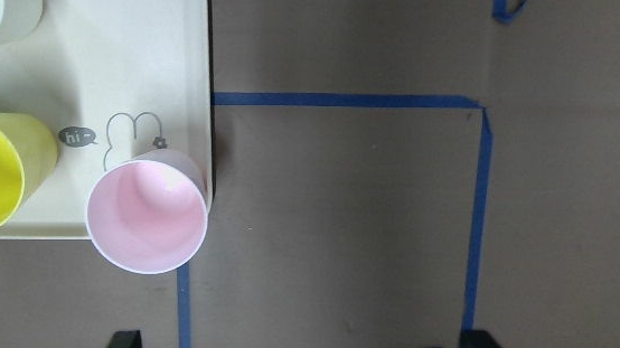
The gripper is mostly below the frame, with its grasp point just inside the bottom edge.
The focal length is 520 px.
Operator: How far must I push the gripper forward so the fingertips line up with the pale pink plastic cup @ (146, 218)? Answer in a sentence.
Robot: I'd say 9.3 inches.
Operator: Approach-axis distance from fingertips to the tray @ (119, 45), please. Tell me briefly.
Robot: Around 9.4 inches to go.
Operator: how much do we translate the arm in the plane perpendicular to the gripper's axis to target the tray @ (119, 45)
Tell me briefly.
Robot: Approximately 4.8 inches to the left and 4.4 inches up.
Operator: Compute the lateral displacement of the pale pink plastic cup @ (146, 218) from the center of the fingertips. Tell me briefly.
Robot: 4.2 inches to the left, roughly.
